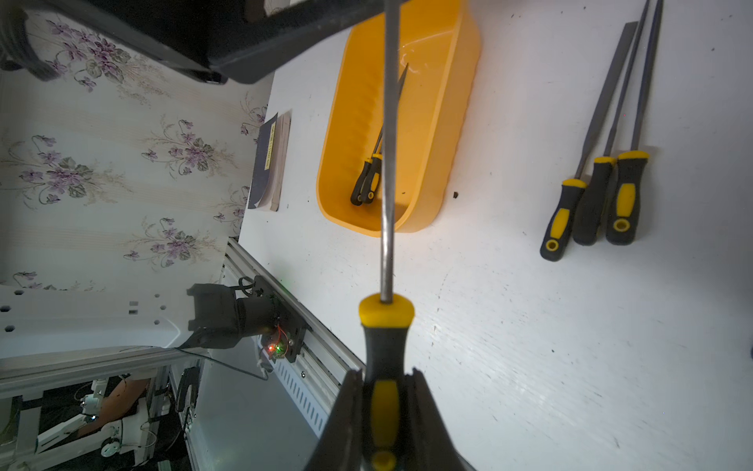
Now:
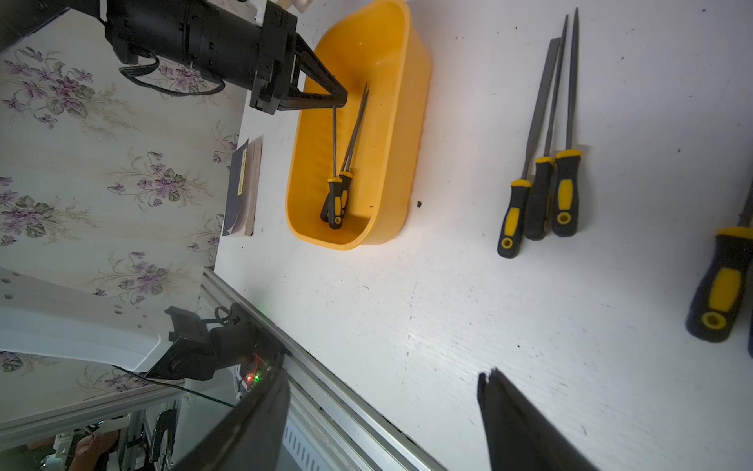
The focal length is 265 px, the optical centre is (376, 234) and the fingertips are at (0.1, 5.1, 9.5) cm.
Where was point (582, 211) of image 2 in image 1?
[642, 219]
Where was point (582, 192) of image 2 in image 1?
[645, 198]
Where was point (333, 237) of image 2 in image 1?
[361, 221]
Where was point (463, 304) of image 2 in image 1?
[496, 302]
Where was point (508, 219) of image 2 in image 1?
[556, 220]
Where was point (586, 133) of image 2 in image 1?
[656, 133]
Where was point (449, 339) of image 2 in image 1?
[477, 335]
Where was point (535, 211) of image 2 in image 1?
[587, 214]
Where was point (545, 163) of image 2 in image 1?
[605, 164]
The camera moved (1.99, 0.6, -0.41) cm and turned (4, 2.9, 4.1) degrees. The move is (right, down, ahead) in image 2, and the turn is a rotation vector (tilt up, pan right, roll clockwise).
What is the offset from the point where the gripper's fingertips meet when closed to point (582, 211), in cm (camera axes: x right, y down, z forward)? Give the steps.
In image 1: (642, 219)
Lens distortion: small
Corrected for the turn = (642, 219) rotated by (-4, -2.9, -4.1) degrees = (614, 220)
Shift in x = 614 - 582 = 32 px
Pixels from centre = 614 - 376 = 238 px
Depth = (focal length * move right - pixels from centre * move ahead) / shift = (265 * 1.99 - 238 * (-0.41)) / 32 = (527.35 - (-97.58)) / 32 = 624.93 / 32 = 19.5 cm
Right of the camera = (x - centre x) * depth / focal length = (582 - 376) * 19.5 / 265 = 15.2 cm
Down from the camera = (y - centre y) * depth / focal length = (211 - 234) * 19.5 / 265 = -1.7 cm
From the fingertips = (right, down, depth) - fingertips = (15.2, -1.7, 19.5) - (0.1, 5.1, 9.5) = (15.1, -6.8, 10.0) cm
Would the fingertips close on that exact spot? no
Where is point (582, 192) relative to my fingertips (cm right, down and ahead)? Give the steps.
In image 1: (645, 198)
Lens distortion: small
Corrected for the turn = (645, 198) rotated by (-4, -2.9, -4.1) degrees = (614, 200)
Shift in x = 614 - 582 = 32 px
Pixels from centre = 614 - 376 = 238 px
Depth = (focal length * move right - pixels from centre * move ahead) / shift = (265 * 1.99 - 238 * (-0.41)) / 32 = (527.35 - (-97.58)) / 32 = 624.93 / 32 = 19.5 cm
Right of the camera: about 15.2 cm
Down from the camera: about -2.9 cm
From the fingertips = (right, down, depth) - fingertips = (15.2, -2.9, 19.5) - (0.1, 5.1, 9.5) = (15.1, -8.0, 10.0) cm
Would the fingertips close on that exact spot? no
